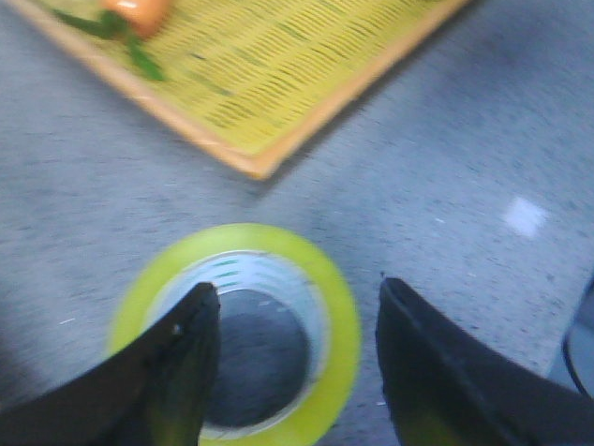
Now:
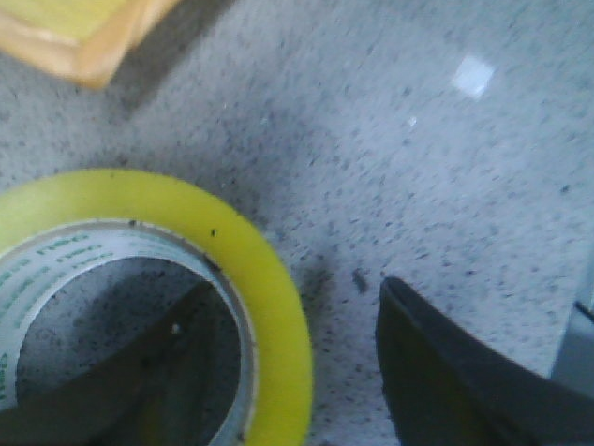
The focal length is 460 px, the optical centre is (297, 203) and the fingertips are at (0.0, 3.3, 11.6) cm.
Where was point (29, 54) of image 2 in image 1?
[228, 159]
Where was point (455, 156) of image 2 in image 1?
[469, 247]
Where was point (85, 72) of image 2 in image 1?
[259, 171]
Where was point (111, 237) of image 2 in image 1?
[246, 264]
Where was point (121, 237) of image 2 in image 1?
[254, 265]
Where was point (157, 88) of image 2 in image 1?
[273, 188]
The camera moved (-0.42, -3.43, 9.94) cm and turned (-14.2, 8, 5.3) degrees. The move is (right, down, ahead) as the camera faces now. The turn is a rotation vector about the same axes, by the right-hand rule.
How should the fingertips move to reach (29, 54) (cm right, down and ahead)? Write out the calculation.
Same point in image 1: (228, 159)
Lens distortion: small
With the camera's turn undone = (228, 159) rotated by (14.2, -8, -5.3) degrees = (145, 46)
Parallax in x = 145 - 29 = 116 px
Pixels from centre = 145 - 297 = -152 px
Depth = (focal length · move right - pixels from centre · move ahead) / parallax = (460 · (-0.42) - (-152) · 9.94) / 116 = (-193.2 - (-1510.88)) / 116 = 1317.68 / 116 = 11.4 cm
Right of the camera = (x - centre x) · depth / focal length = (29 - 297) · 11.4 / 460 = -6.6 cm
Down from the camera = (y - centre y) · depth / focal length = (54 - 203) · 11.4 / 460 = -3.7 cm
From the fingertips = (right, down, depth) - fingertips = (-6.6, -3.7, 11.4) - (0.0, 3.3, 11.6) = (-6.6, -7.0, -0.2) cm
Between the fingers? no
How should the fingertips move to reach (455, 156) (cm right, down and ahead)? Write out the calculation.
Same point in image 1: (469, 247)
Lens distortion: small
With the camera's turn undone = (469, 247) rotated by (14.2, -8, -5.3) degrees = (398, 120)
Parallax in x = 398 - 455 = -57 px
Pixels from centre = 398 - 297 = 101 px
Depth = (focal length · move right - pixels from centre · move ahead) / parallax = (460 · (-0.42) - 101 · 9.94) / (-57) = (-193.2 - 1003.94) / (-57) = -1197.14 / (-57) = 21.0 cm
Right of the camera = (x - centre x) · depth / focal length = (455 - 297) · 21.0 / 460 = 7.2 cm
Down from the camera = (y - centre y) · depth / focal length = (156 - 203) · 21.0 / 460 = -2.1 cm
From the fingertips = (right, down, depth) - fingertips = (7.2, -2.1, 21.0) - (0.0, 3.3, 11.6) = (7.2, -5.4, 9.4) cm
Between the fingers? no
